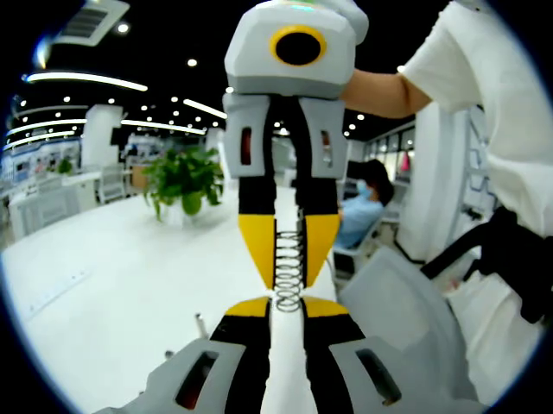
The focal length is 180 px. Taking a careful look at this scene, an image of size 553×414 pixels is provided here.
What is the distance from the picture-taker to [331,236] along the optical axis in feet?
0.35

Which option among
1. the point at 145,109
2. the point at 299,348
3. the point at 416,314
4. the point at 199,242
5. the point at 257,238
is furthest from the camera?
the point at 145,109

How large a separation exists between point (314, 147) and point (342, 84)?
1.92 inches

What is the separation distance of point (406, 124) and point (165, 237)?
497.1cm

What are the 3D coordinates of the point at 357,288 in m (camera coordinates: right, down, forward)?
(0.155, 0.160, 0.333)

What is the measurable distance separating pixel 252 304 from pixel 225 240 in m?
0.52

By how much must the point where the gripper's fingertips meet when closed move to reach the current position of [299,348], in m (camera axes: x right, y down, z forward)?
(0.024, 0.164, 0.120)

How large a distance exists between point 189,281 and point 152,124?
20.712 ft

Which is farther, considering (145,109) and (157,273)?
(145,109)

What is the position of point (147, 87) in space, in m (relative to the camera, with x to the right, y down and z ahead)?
(-3.203, -2.944, 2.700)

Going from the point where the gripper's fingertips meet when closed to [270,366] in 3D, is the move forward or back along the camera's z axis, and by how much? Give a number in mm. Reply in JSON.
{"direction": "forward", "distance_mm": 82}

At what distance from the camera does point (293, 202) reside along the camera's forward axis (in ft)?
4.01

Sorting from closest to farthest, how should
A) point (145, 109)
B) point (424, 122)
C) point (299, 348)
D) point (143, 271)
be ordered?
point (299, 348)
point (143, 271)
point (424, 122)
point (145, 109)

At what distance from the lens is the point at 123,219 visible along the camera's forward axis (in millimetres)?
579

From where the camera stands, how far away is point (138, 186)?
3059mm

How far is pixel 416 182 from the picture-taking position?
200.5cm

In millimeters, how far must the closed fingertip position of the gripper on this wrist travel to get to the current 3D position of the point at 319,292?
308

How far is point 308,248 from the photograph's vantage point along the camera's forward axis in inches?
4.13

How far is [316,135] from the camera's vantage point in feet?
0.36

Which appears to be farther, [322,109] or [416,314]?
[416,314]

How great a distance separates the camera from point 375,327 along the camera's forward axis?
23.2 cm

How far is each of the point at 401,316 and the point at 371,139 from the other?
6282mm

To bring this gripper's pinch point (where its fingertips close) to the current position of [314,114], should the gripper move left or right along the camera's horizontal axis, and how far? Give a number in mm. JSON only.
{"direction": "right", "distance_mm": 19}

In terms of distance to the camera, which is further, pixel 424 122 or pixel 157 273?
pixel 424 122

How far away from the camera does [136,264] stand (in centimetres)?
35.2

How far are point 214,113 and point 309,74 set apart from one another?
592.2cm

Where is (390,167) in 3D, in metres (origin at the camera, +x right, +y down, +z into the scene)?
(2.808, -1.125, 4.058)
